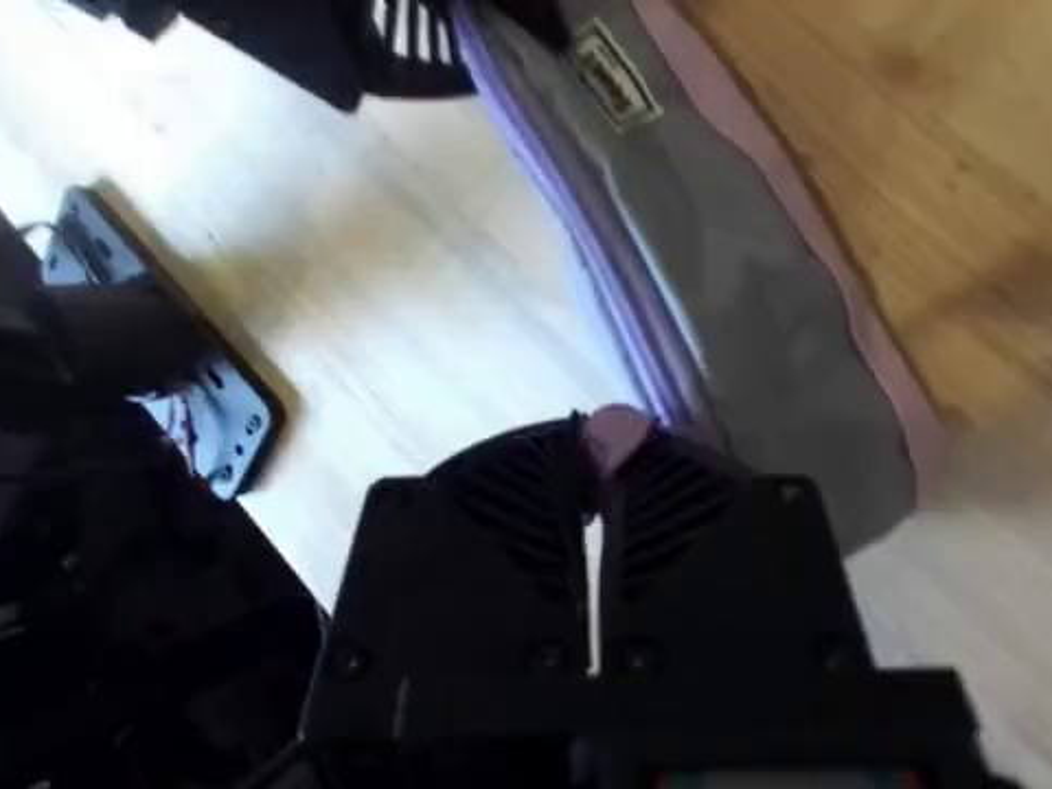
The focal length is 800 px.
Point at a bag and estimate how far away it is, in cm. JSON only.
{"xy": [724, 296], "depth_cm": 22.6}
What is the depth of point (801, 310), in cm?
24.9
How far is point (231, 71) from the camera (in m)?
0.413
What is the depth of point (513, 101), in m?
0.227
